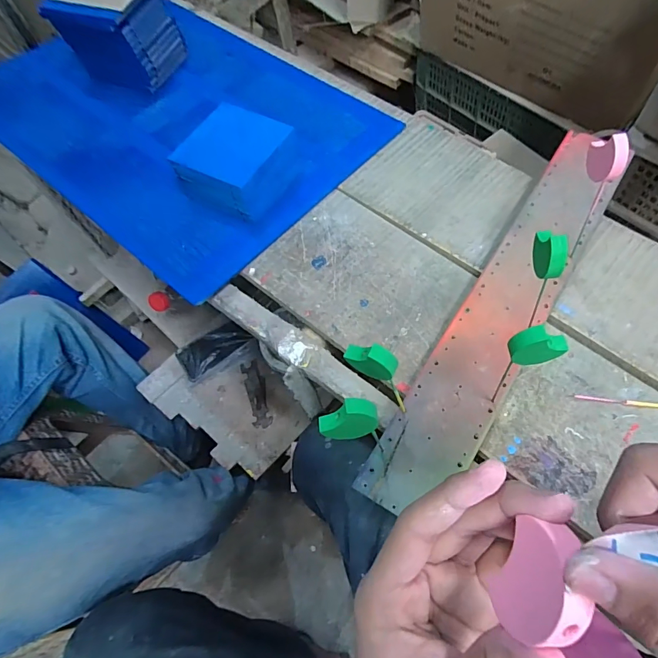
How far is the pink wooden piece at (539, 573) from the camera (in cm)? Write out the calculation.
Edges: (532, 516), (532, 648)
Real size ≈ 4.5 cm
Size in pixels = 648 − 516 = 132 px
Focal length ≈ 410 px
Distance from the camera = focal length × real size ÷ size in pixels = 410 × 4.5 ÷ 132 = 14.0 cm
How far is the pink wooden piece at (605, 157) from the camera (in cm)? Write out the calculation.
Edges: (610, 135), (610, 182)
Real size ≈ 4.3 cm
Size in pixels = 182 − 135 = 47 px
Distance from the camera = focal length × real size ÷ size in pixels = 410 × 4.3 ÷ 47 = 37.5 cm
